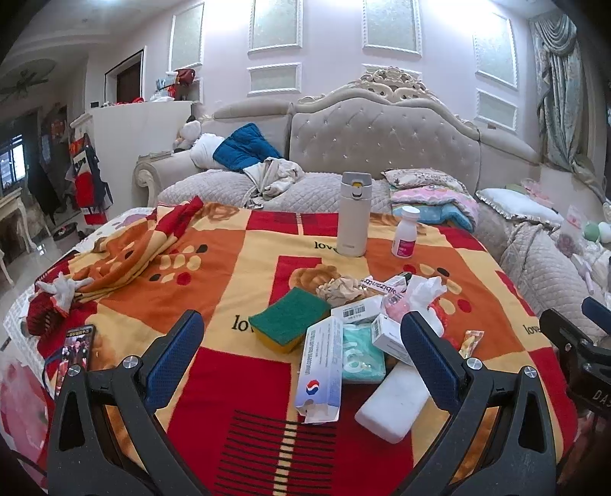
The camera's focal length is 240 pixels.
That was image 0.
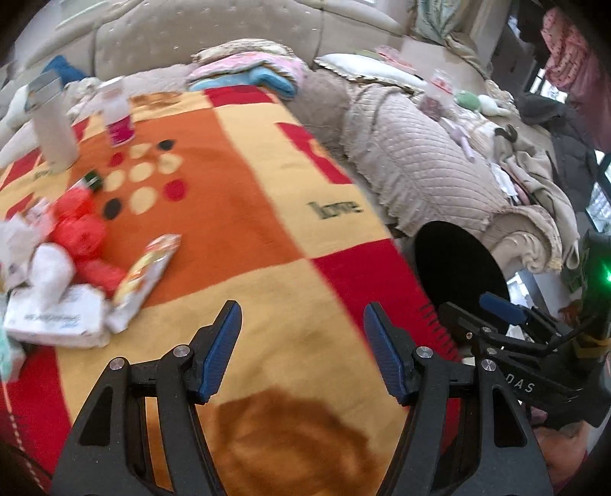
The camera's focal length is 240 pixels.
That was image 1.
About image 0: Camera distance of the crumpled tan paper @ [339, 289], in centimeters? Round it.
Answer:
31 centimetres
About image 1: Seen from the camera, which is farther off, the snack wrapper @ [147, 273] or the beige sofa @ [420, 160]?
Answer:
The beige sofa
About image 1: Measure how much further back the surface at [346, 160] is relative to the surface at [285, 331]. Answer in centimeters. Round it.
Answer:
98 centimetres
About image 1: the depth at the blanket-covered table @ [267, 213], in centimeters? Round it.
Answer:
22 centimetres
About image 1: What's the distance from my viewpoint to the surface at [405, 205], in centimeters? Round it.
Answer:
84 centimetres
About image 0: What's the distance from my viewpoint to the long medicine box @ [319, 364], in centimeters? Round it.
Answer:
23 centimetres
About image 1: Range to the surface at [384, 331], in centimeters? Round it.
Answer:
9 centimetres
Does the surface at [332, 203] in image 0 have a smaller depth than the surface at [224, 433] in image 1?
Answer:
Nope
